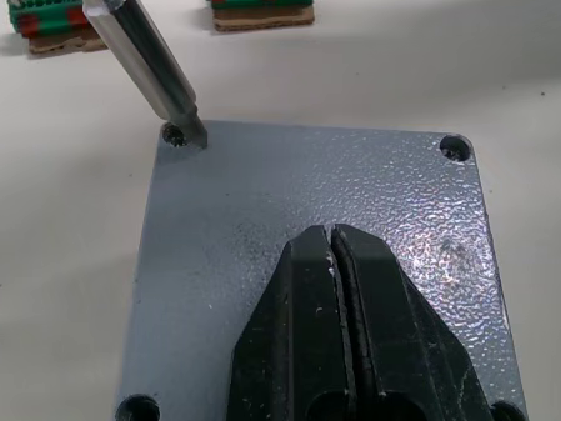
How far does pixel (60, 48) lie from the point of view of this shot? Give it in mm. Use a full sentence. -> Relative to the camera, pixel (60, 48) sits at a depth of 200 millimeters.
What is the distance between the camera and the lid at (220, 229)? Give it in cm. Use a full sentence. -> From where the picture was taken, the lid at (220, 229) is about 10.5 centimeters away.
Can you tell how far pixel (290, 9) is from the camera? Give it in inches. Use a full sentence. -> The camera sees pixel (290, 9) at a depth of 8.3 inches.
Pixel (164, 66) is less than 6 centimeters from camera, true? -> no
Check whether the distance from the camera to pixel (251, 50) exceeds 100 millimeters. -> yes
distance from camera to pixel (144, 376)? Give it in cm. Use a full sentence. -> Along the camera's viewing axis, pixel (144, 376) is 9.1 centimeters out.
